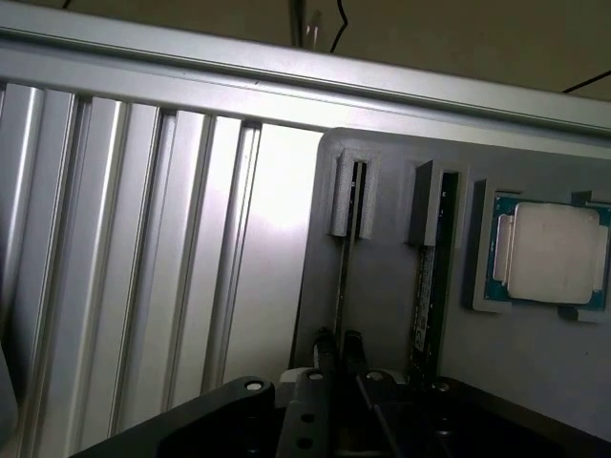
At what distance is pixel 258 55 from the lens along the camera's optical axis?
17.5 cm

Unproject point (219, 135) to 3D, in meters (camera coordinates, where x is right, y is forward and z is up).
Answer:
(-0.040, 0.177, 0.046)

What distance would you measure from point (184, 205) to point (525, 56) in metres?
1.19

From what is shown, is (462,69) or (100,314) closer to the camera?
(100,314)

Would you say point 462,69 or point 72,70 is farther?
point 462,69

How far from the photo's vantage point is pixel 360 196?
149 millimetres

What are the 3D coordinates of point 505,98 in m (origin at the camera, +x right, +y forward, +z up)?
(0.097, 0.179, 0.065)

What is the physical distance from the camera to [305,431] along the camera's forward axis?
79mm

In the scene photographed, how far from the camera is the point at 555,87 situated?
1.04 metres

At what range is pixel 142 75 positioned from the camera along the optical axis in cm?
17.3

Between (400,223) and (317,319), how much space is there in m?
0.06

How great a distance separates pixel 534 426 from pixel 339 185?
99 millimetres

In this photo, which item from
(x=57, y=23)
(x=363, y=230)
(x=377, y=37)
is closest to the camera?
(x=363, y=230)

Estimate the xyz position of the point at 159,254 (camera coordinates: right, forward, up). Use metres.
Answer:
(-0.068, 0.176, -0.010)

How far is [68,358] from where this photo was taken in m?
0.17

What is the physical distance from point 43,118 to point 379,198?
16.1cm

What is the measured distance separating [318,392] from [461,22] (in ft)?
3.93

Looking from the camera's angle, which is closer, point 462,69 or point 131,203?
point 131,203

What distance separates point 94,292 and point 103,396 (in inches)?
1.94

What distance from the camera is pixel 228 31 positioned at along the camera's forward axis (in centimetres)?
101.1

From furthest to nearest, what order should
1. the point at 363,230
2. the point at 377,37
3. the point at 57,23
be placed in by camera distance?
1. the point at 377,37
2. the point at 57,23
3. the point at 363,230

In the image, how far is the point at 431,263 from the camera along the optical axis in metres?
0.16

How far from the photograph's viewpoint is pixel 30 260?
0.570 ft
